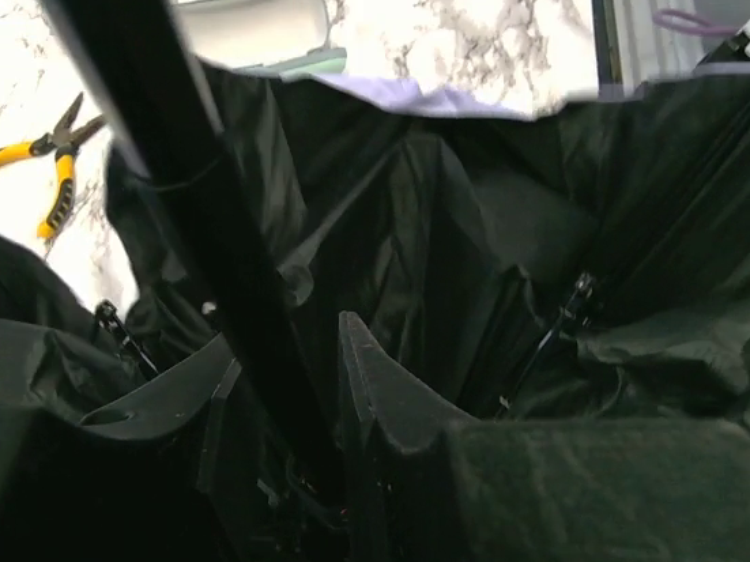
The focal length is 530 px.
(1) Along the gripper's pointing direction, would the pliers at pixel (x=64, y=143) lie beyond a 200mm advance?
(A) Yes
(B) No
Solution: (A)
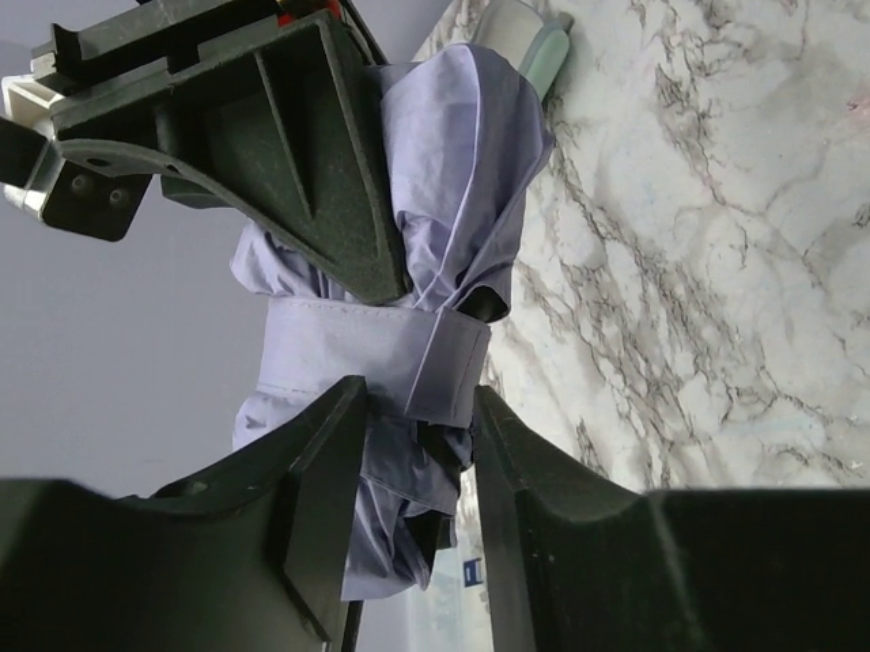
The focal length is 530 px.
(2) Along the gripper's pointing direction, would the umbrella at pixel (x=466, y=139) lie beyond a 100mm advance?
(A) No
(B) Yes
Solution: (A)
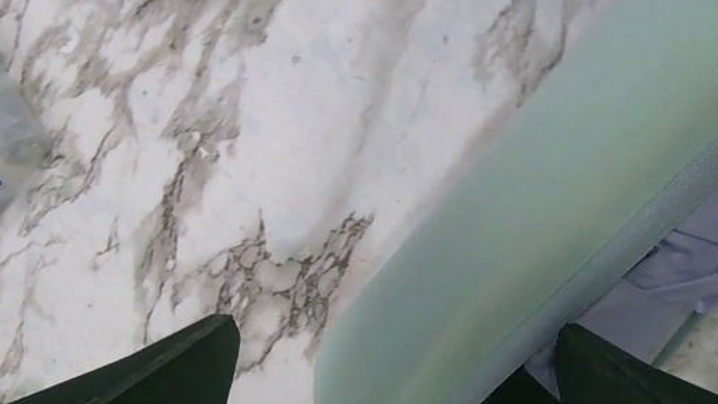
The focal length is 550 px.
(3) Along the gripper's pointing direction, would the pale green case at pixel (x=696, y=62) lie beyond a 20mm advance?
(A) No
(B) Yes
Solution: (B)
